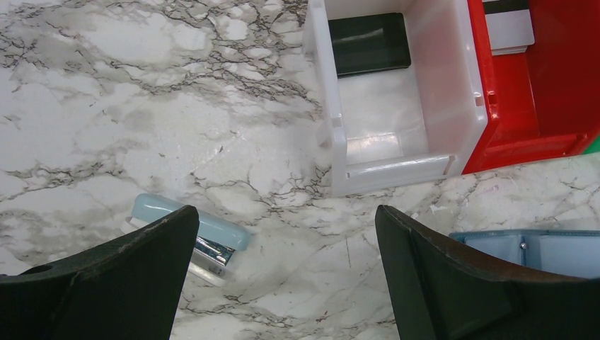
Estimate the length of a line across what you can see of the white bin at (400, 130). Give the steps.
Physical size ~ 12.1 cm
Edges: (323, 98), (479, 74)
Size in the image = sqrt((479 - 323)**2 + (98 - 74)**2) = 158 px
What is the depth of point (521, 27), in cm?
30.1
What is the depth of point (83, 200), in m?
0.281
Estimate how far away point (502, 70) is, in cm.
31.2
